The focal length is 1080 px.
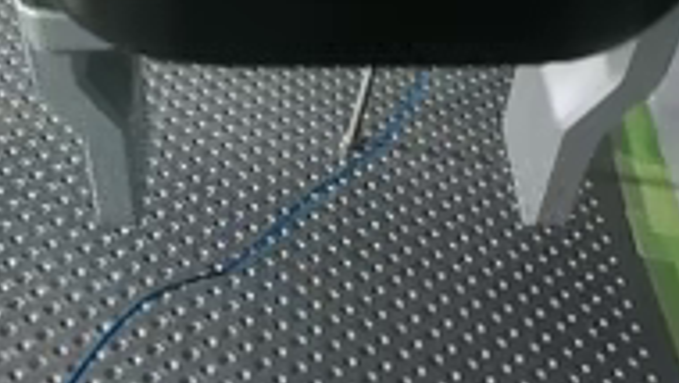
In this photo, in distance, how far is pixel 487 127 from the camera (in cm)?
82.8

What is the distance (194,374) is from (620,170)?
1.271 feet

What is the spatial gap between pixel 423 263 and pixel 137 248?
181mm

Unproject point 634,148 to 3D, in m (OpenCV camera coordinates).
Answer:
(0.223, -0.033, 0.848)

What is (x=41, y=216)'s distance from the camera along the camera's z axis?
64.9 centimetres

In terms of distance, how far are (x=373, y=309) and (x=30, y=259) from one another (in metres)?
0.204

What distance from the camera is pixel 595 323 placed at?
2.254ft

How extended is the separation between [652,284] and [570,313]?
0.236ft

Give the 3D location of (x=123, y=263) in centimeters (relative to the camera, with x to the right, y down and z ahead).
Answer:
(-12.8, 4.2, 63.5)

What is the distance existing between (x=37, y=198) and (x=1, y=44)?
173 millimetres

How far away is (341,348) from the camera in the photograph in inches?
24.53

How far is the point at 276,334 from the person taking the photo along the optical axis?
620mm

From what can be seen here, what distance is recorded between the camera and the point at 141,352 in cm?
58.6

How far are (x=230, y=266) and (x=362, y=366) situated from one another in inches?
4.02

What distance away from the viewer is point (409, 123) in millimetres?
810

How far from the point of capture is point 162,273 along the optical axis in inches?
25.04

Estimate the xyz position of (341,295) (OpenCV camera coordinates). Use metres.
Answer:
(0.001, 0.062, 0.655)

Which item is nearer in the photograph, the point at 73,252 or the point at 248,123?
the point at 73,252

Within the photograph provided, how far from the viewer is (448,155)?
789 millimetres
